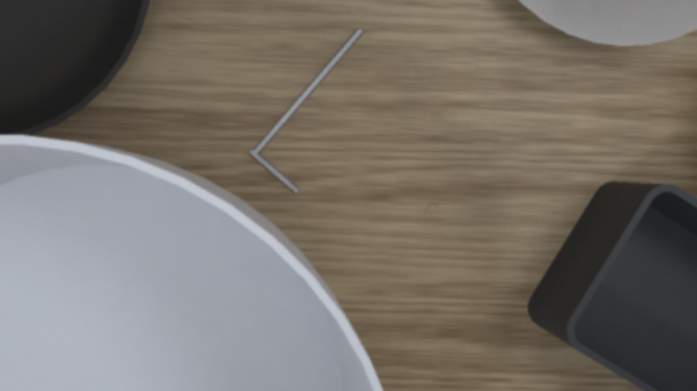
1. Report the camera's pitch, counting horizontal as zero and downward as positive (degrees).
84°.
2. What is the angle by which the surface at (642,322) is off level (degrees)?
0°.
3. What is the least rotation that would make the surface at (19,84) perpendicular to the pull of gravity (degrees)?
28°.
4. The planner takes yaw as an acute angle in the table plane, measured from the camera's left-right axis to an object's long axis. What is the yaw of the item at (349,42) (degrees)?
49°.
